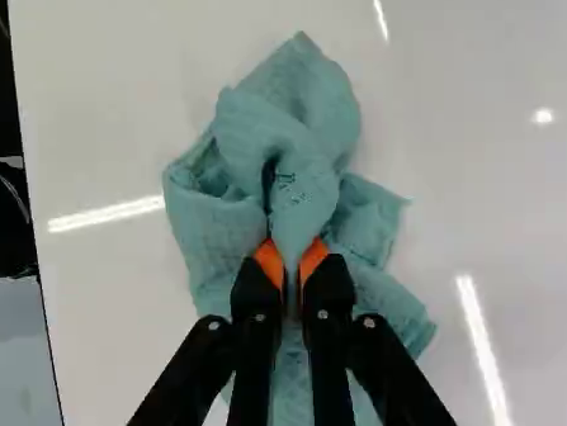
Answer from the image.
The camera's distance to the surface at column 374, row 226 comes out to 187 millimetres.
The surface at column 443, row 113 and the surface at column 430, row 38 are 61 millimetres apart.
The surface at column 443, row 113 appears at a camera distance of 218 millimetres.
